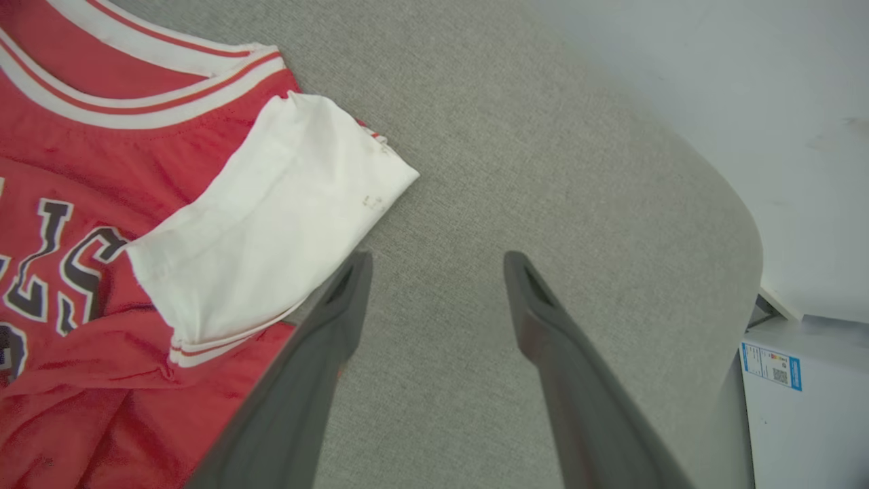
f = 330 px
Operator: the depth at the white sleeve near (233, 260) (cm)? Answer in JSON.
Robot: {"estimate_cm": 16.6}
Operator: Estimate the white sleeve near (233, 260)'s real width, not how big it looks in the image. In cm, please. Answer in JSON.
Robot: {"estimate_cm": 8.1}
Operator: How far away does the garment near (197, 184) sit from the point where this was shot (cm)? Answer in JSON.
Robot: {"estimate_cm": 18.0}
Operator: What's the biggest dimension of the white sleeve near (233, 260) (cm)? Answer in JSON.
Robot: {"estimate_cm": 13.6}
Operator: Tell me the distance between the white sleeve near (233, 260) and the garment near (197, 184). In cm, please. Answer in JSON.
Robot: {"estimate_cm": 5.3}
